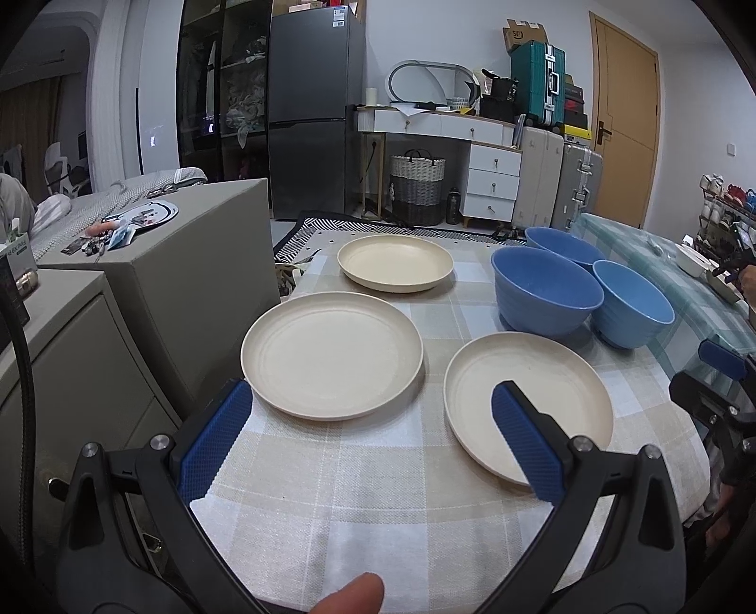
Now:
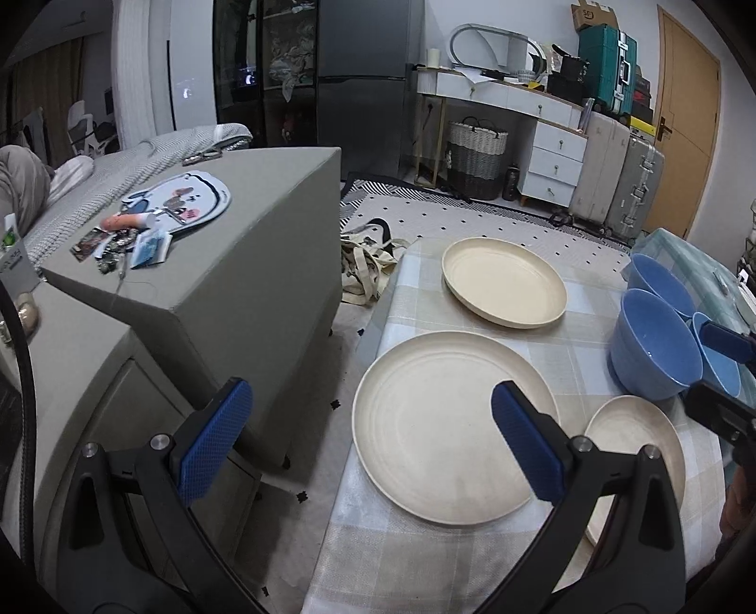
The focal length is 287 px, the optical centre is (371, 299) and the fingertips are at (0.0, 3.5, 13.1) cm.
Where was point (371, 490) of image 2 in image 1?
[256, 400]
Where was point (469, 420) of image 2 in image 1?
[345, 351]
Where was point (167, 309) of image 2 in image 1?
[128, 262]
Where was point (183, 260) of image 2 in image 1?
[142, 241]
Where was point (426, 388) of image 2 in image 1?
[309, 332]
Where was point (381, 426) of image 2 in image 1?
[267, 356]
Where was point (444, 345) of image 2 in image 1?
[327, 305]
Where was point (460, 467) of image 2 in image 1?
[332, 381]
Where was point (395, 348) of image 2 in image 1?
[285, 306]
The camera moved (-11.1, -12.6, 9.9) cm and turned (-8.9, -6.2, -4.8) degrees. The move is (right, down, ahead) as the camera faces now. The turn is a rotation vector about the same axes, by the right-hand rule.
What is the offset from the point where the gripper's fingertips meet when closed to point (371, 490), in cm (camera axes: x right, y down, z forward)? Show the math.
Same point in image 1: (256, 400)
Lens distortion: too large to triangulate
Depth ≈ 22.4 cm
Right of the camera ≈ 0.0 cm
Down from the camera ≈ 17.9 cm
Offset = (right, down, depth) − fingertips = (0.0, 17.9, 22.4) − (0.0, 3.5, 13.1) = (0.0, 14.4, 9.3) cm
Would closing now pinch that exact spot? no
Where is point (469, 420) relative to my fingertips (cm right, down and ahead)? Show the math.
Same point in image 1: (345, 351)
Lens distortion: too large to triangulate
Depth ≈ 28.6 cm
Right of the camera ≈ 10.9 cm
Down from the camera ≈ 13.5 cm
Offset = (right, down, depth) − fingertips = (10.9, 13.5, 28.6) − (0.0, 3.5, 13.1) = (10.9, 10.0, 15.5) cm
Would closing now pinch that exact spot? no
